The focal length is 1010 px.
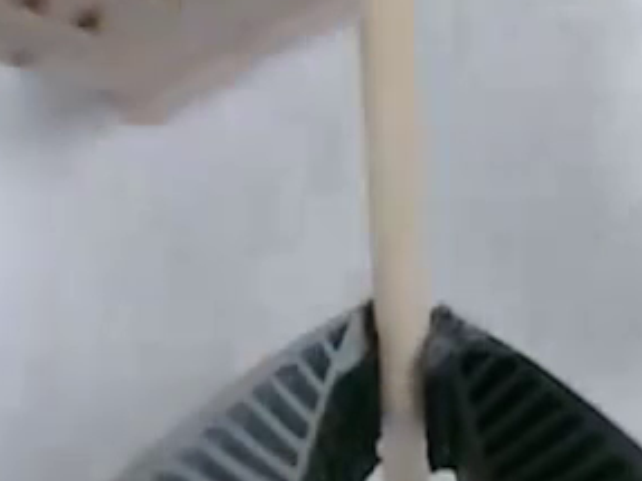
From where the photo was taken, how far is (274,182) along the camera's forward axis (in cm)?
23.4

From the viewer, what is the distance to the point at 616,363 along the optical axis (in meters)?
0.205

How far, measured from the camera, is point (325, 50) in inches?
8.99

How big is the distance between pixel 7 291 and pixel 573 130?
0.143 metres

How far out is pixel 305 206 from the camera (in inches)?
9.11

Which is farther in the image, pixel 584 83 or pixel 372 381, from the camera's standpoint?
pixel 584 83

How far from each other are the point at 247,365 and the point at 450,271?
5.3cm

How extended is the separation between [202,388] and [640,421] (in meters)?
0.099

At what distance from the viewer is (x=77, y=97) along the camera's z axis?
0.253 meters

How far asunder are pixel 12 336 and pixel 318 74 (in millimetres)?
100

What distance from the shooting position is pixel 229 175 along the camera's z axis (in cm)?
23.8

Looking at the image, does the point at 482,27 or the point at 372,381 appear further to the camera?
the point at 482,27

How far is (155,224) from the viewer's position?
0.806 feet

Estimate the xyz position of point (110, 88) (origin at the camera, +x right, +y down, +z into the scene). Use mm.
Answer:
(-44, -32, 218)

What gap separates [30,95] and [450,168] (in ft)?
0.356

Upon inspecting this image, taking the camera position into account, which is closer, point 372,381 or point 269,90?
point 372,381

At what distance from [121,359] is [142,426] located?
0.016 m

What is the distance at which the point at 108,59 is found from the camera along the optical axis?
8.03 inches

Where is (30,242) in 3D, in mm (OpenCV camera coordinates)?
(-70, 0, 258)

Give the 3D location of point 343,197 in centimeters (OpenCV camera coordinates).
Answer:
(0.5, -1.0, 22.8)

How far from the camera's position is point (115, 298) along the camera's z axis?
9.83 inches
